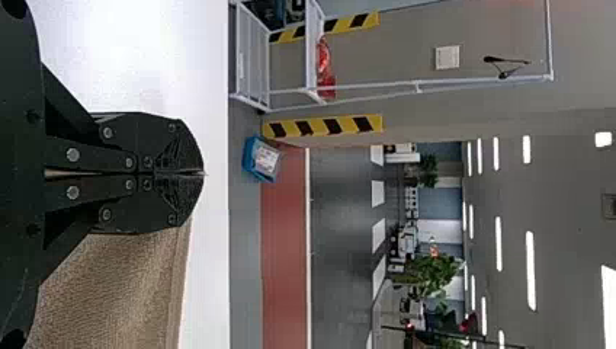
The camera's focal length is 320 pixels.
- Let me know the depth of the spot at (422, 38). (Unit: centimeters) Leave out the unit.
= 176.5
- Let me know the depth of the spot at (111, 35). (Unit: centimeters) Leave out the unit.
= 25.3
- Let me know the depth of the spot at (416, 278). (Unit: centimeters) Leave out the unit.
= 802.3
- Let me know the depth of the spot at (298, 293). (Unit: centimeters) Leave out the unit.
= 274.6
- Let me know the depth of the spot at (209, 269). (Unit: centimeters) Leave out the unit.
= 36.0
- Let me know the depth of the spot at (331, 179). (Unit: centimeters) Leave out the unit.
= 377.8
